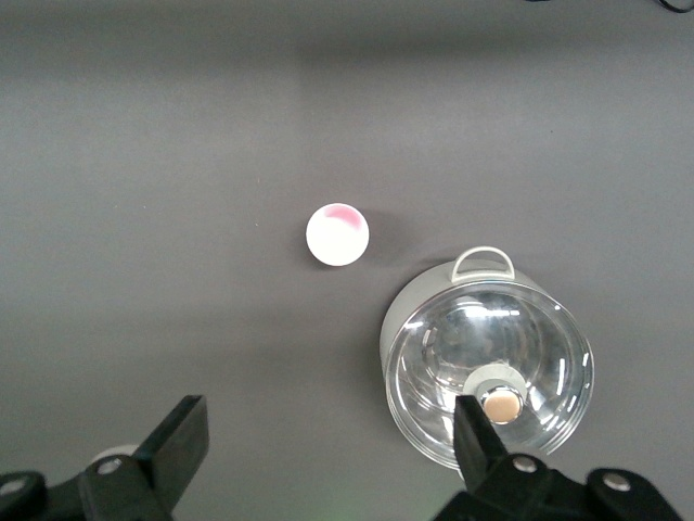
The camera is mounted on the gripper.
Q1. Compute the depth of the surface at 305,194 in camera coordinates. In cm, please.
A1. Approximately 58.8 cm

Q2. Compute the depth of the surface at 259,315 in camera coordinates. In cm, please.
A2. Approximately 62.3 cm

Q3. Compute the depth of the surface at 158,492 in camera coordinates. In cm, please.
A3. Approximately 11.6 cm

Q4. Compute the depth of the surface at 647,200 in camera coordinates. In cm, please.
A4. Approximately 56.7 cm

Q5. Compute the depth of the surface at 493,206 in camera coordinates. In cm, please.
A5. Approximately 57.9 cm

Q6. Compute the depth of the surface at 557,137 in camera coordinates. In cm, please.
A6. Approximately 55.8 cm

